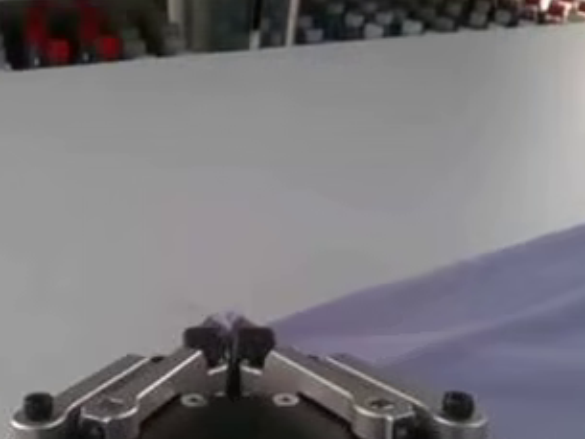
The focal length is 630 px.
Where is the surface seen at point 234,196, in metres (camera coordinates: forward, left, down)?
(0.316, 0.030, -0.012)

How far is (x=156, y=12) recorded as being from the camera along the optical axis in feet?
3.757

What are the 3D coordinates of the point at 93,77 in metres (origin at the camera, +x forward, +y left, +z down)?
(0.397, 0.131, -0.093)

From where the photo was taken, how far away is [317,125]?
0.387 meters

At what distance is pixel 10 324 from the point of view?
0.746 feet

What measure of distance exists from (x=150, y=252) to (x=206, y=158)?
83mm

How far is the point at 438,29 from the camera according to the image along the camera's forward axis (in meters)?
1.292

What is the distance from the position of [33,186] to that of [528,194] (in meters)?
0.258

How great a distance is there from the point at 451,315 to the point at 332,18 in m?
1.025

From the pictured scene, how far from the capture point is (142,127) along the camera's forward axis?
355 millimetres

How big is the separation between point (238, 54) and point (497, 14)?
1.052 m

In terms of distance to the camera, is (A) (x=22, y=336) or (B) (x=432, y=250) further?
(B) (x=432, y=250)

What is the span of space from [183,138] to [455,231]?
0.151 metres

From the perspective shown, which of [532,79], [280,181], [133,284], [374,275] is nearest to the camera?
[133,284]

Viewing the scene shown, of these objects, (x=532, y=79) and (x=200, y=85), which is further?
(x=532, y=79)

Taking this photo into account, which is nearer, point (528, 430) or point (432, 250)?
point (528, 430)

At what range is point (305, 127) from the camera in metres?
0.383

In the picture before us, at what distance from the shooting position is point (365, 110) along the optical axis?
1.354 ft

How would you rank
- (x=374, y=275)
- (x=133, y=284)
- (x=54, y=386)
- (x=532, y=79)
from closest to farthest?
(x=54, y=386), (x=133, y=284), (x=374, y=275), (x=532, y=79)

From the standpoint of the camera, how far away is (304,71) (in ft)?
1.463

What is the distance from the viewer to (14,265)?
25.2cm

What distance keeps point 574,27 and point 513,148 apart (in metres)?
0.266

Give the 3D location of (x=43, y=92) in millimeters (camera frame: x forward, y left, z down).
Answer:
(371, 155, -78)
